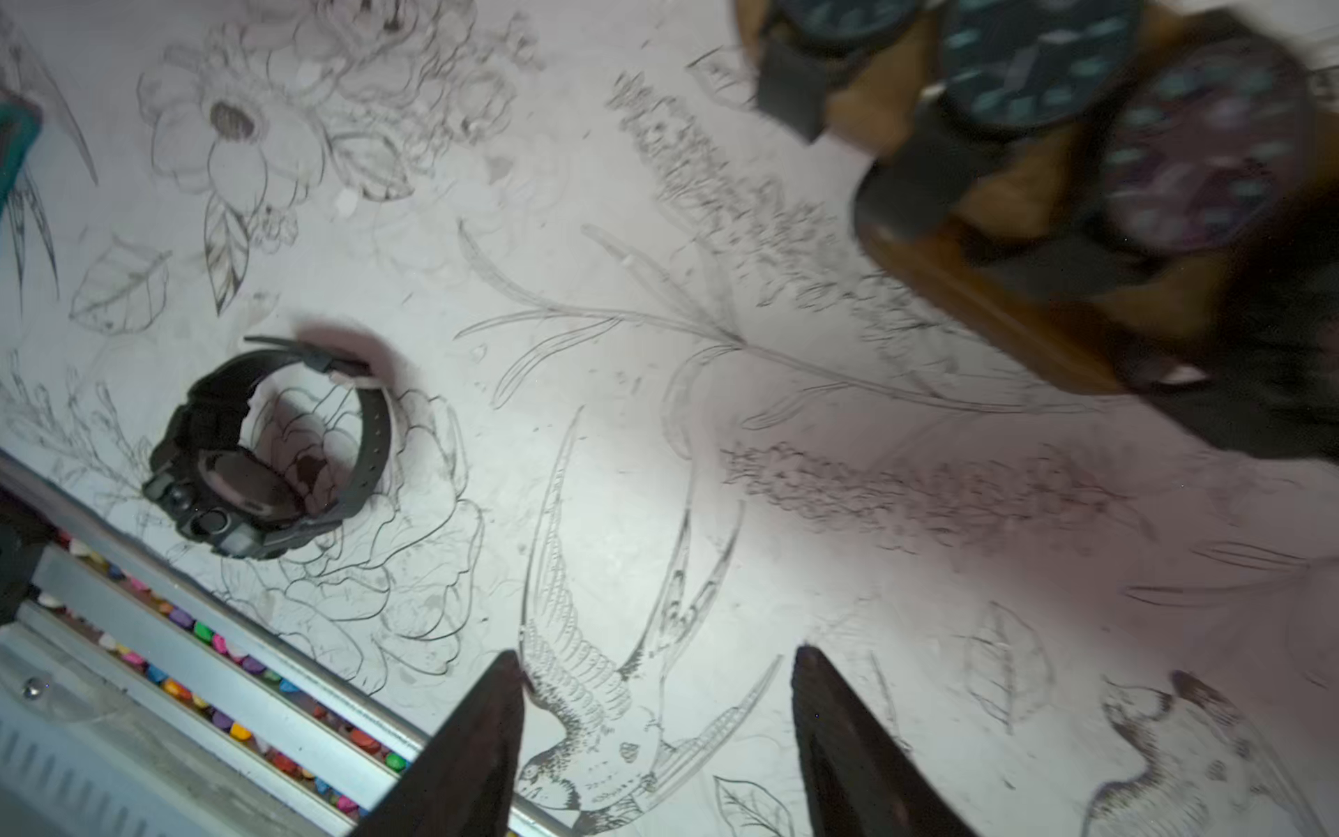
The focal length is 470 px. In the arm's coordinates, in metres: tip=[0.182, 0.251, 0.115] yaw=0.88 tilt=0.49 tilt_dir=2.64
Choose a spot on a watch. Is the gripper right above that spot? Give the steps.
Watch: at (239, 485)
Where the gripper would land: (685, 542)
Gap right in the picture ~ -0.174 m
Gap up in the picture ~ 0.022 m
Picture right, in the arm's axes = (cos(yaw), sin(yaw)) = (cos(0.88), sin(0.88)) = (0.637, 0.771)
Picture up, in the arm's axes = (-sin(yaw), cos(yaw)) = (-0.771, 0.637)
Move = gap right * picture right + gap up * picture up = -0.174 * (0.637, 0.771) + 0.022 * (-0.771, 0.637) = (-0.128, -0.120) m
New position = tip + move = (0.182, 0.251) + (-0.128, -0.120) = (0.054, 0.131) m
Length of the move = sqrt((-0.128)**2 + (-0.120)**2) = 0.175 m
Lined up (within 0.02 m)? 0.175 >= 0.02, so no
